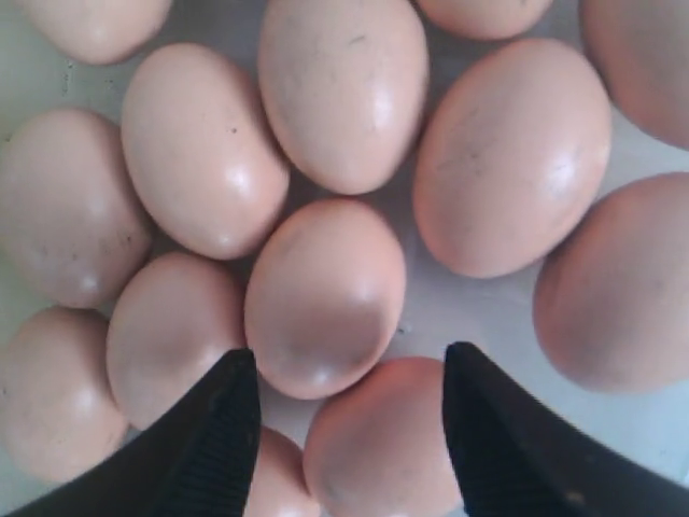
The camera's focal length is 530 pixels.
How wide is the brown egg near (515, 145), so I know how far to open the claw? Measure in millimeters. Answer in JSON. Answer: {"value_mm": 40}
